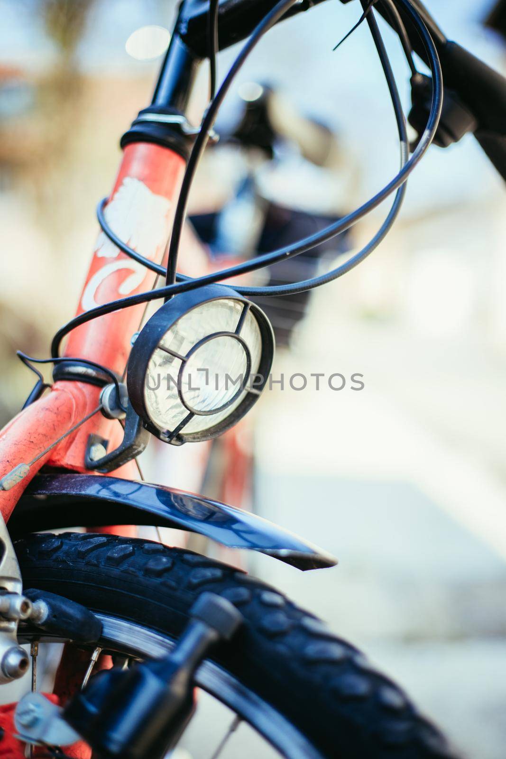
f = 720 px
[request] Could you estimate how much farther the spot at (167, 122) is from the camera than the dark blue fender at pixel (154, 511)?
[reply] Around 4.5 inches.
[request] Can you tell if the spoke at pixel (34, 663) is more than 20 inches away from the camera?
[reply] No.
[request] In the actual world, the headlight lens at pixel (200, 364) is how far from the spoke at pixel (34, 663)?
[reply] Around 6.9 inches.
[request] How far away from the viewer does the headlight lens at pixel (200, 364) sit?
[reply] Around 15.3 inches.
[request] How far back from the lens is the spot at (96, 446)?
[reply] Around 17.5 inches.
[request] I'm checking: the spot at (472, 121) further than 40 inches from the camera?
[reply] No.
